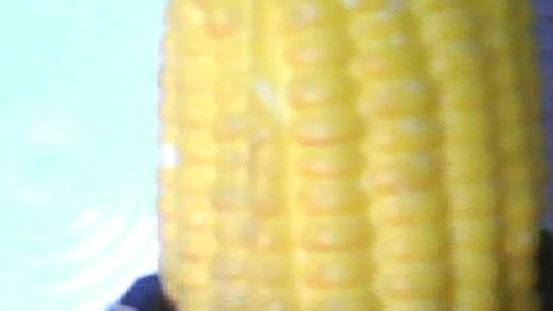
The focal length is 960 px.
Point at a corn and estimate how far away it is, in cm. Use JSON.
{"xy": [351, 208], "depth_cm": 9.2}
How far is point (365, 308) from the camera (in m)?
0.091
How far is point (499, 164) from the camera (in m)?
0.098
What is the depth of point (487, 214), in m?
0.096
